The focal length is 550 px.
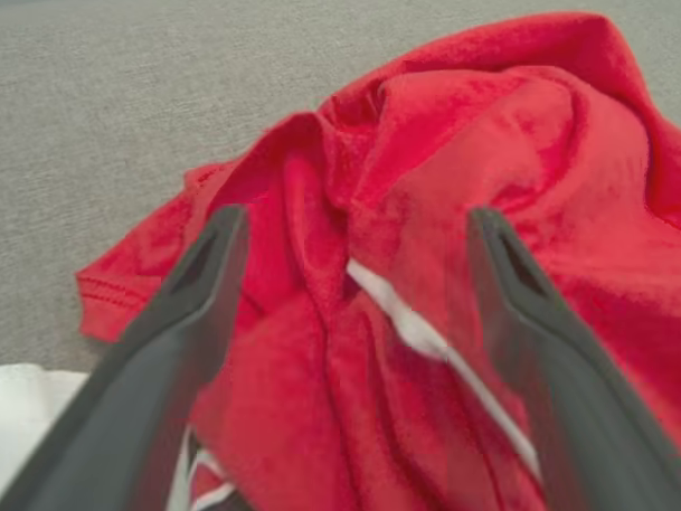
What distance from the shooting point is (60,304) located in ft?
0.627

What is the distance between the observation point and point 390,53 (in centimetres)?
30.9

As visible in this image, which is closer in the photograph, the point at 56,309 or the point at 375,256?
the point at 375,256

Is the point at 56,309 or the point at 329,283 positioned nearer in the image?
the point at 329,283

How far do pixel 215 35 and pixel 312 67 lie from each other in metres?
0.060

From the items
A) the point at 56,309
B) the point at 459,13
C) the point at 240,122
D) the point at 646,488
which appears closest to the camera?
the point at 646,488

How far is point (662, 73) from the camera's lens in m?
0.360

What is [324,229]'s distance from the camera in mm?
156

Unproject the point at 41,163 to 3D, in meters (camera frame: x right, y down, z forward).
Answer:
(-0.123, -0.038, 0.221)

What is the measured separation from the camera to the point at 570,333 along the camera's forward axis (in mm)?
76

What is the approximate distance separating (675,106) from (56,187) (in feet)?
1.173

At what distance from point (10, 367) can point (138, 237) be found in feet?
0.186

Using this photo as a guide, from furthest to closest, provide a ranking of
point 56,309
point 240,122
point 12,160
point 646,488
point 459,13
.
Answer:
point 459,13 → point 240,122 → point 12,160 → point 56,309 → point 646,488

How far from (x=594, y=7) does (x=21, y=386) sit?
437mm

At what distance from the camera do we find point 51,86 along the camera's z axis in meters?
0.250

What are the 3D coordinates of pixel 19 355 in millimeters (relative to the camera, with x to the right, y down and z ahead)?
(-104, 32, 180)

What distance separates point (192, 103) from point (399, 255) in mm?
167

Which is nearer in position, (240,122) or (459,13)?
(240,122)

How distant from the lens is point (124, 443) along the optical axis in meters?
0.065

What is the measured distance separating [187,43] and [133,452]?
0.878ft

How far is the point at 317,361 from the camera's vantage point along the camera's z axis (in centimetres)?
13.5

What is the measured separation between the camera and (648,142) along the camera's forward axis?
0.220 metres

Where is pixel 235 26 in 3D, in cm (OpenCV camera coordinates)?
(-6.1, -13.4, 30.6)
